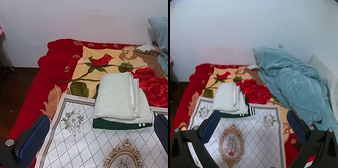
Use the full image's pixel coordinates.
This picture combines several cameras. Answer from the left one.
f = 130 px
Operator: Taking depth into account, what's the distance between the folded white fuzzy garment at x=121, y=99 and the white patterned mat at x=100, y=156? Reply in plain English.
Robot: The vector from the folded white fuzzy garment at x=121, y=99 to the white patterned mat at x=100, y=156 has a length of 32.9 cm.
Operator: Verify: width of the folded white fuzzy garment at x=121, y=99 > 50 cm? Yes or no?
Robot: no
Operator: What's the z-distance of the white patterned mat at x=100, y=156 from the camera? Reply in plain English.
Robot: Measured from the camera, the white patterned mat at x=100, y=156 is 55.3 cm away.
